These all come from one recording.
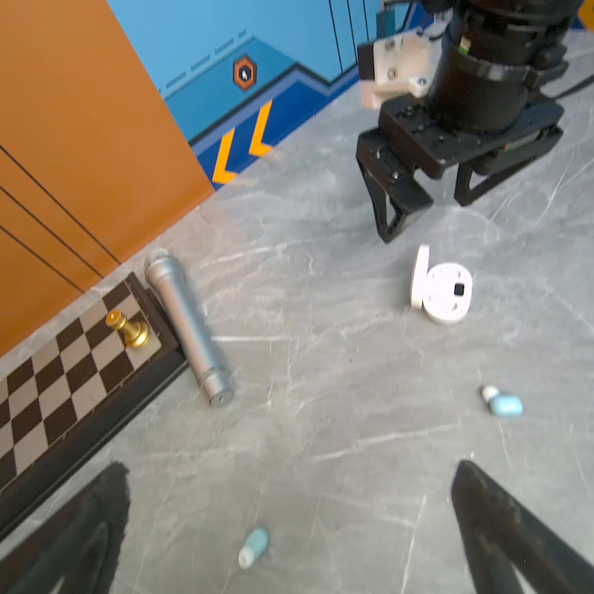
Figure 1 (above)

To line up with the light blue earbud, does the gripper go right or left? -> right
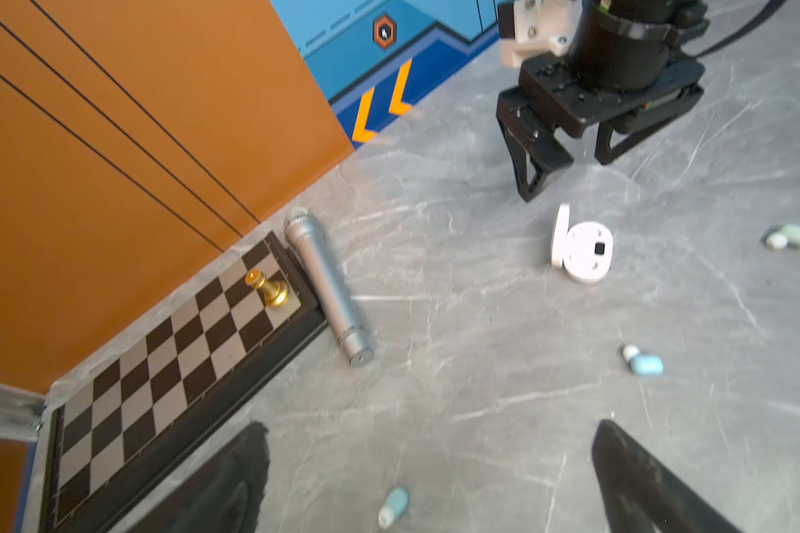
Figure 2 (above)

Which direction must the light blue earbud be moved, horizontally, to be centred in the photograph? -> left
